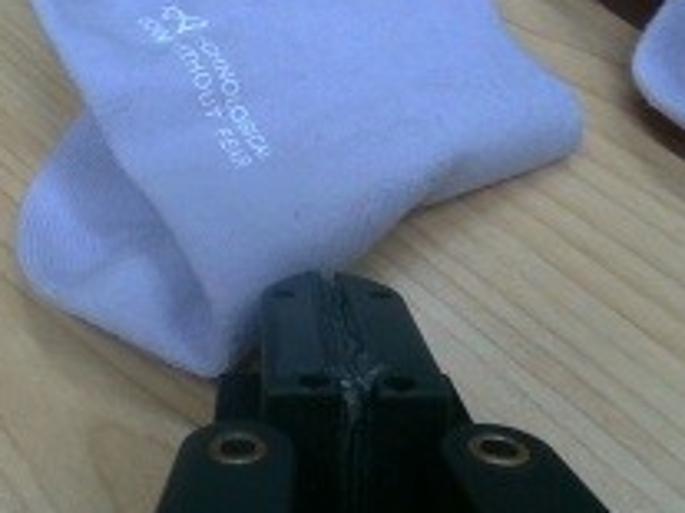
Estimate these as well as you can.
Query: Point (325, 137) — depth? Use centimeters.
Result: 12.4 cm
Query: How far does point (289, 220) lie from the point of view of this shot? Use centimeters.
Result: 9.7 cm
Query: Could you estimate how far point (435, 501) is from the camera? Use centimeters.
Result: 7.5 cm
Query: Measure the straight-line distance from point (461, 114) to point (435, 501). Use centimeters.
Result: 7.8 cm
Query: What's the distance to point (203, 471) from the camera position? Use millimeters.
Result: 67 mm
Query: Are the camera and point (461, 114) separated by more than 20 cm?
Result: no
